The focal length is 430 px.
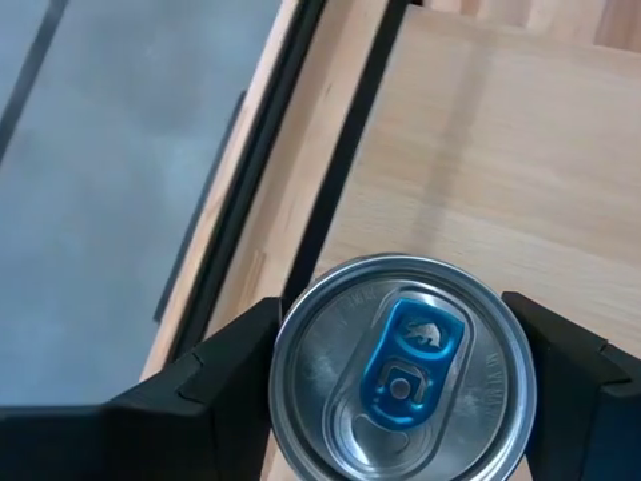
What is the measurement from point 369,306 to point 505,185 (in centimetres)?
16.5

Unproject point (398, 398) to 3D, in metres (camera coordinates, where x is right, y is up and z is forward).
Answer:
(0.015, -0.030, 0.082)

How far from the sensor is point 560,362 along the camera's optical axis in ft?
0.23

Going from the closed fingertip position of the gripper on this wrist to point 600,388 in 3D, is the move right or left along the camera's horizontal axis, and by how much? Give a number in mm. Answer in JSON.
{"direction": "right", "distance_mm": 25}

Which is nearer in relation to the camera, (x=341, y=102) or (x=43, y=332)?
(x=341, y=102)

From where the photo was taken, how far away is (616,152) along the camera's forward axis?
0.698 feet

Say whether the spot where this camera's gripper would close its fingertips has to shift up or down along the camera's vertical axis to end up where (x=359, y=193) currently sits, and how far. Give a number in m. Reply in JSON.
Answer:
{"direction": "up", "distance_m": 0.046}

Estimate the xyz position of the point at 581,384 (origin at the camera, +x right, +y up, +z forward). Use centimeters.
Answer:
(3.9, -2.2, 6.3)

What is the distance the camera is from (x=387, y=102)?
0.787ft

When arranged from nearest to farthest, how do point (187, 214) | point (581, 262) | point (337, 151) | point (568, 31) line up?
point (581, 262) < point (337, 151) < point (568, 31) < point (187, 214)

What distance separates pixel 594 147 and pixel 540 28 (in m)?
0.22

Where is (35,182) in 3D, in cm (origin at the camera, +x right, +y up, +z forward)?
(-96.0, 19.6, 149.1)

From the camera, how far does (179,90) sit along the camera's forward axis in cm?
142.8

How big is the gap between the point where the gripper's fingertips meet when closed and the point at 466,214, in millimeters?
133

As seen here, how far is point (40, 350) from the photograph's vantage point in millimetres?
1389

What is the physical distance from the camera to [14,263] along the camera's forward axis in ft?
4.79

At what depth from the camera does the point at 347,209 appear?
235mm

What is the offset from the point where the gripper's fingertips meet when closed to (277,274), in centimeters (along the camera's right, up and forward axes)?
(-5.3, -1.1, 28.1)

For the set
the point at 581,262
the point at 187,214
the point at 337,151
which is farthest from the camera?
the point at 187,214

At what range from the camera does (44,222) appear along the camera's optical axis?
1459 millimetres

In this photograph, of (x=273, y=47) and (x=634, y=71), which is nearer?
(x=634, y=71)

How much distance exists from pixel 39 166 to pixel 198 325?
1.43m

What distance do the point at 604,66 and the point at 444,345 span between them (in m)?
0.22

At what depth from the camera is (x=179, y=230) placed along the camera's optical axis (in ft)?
4.44

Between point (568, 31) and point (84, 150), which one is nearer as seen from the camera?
point (568, 31)

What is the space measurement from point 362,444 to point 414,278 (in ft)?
0.11

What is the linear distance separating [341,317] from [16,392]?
167.8cm
